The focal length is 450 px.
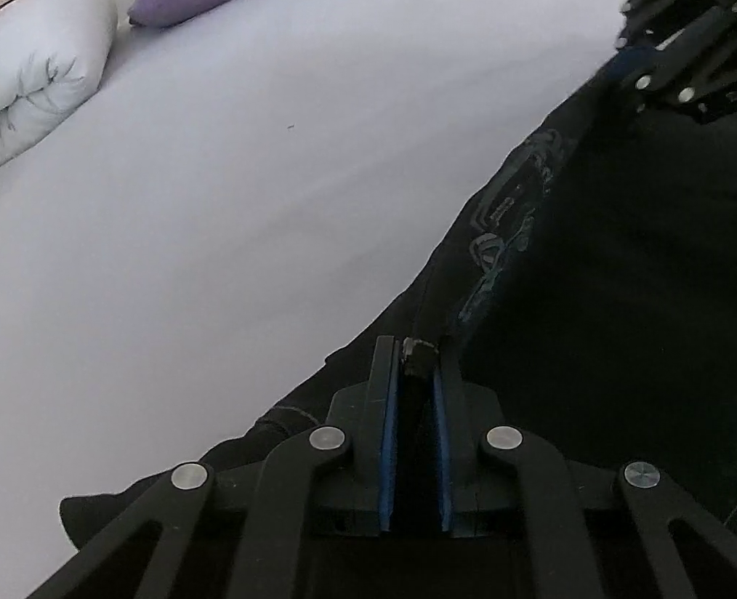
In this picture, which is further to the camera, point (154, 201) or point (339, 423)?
point (154, 201)

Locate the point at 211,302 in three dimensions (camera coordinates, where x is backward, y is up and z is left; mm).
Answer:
(-189, -3, 69)

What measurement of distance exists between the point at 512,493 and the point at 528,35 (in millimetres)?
307

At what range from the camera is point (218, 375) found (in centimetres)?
16.6

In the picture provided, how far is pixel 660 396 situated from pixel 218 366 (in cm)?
15.8

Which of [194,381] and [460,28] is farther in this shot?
[460,28]

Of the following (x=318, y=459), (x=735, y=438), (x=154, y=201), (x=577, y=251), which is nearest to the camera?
(x=318, y=459)

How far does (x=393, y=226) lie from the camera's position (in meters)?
0.19

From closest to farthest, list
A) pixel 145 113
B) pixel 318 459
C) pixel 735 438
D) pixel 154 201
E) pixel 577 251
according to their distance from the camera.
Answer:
pixel 318 459, pixel 735 438, pixel 577 251, pixel 154 201, pixel 145 113

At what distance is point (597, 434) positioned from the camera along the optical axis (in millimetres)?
121

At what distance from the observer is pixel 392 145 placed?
0.730ft

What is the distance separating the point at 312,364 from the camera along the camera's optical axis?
160mm

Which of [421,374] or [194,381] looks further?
[194,381]

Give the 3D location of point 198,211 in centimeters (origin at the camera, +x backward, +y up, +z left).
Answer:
(-23.0, 4.5, 9.3)

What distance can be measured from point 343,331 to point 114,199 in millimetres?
207

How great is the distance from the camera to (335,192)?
0.21 meters

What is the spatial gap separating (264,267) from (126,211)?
0.424ft

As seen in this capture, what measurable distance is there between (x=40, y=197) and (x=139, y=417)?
0.901ft

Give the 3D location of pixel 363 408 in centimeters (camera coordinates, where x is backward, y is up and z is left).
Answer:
(-9.0, -2.2, 0.1)

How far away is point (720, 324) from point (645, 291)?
0.108 feet

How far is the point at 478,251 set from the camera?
12.6 centimetres

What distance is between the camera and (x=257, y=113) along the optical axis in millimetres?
279

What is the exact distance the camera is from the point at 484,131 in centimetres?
21.2
